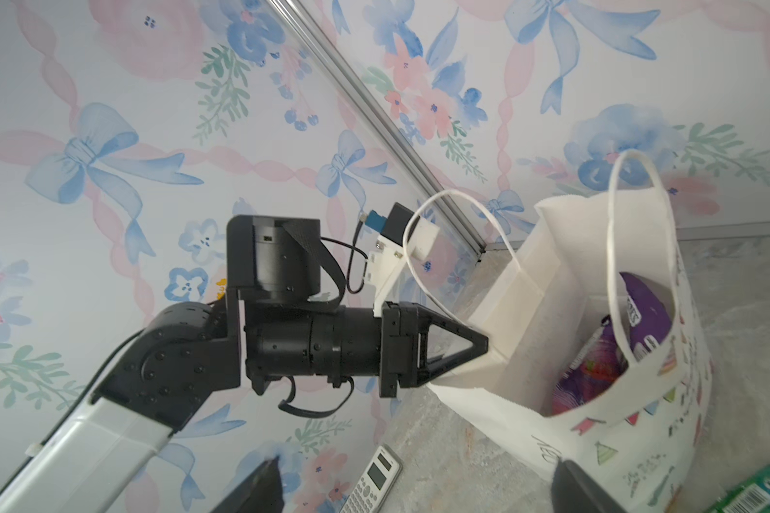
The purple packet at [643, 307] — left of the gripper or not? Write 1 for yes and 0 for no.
0
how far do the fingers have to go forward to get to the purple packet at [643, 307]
22.7 cm
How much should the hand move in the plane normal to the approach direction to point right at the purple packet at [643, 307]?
right 23.3 cm and down 7.6 cm
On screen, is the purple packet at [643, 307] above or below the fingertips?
above
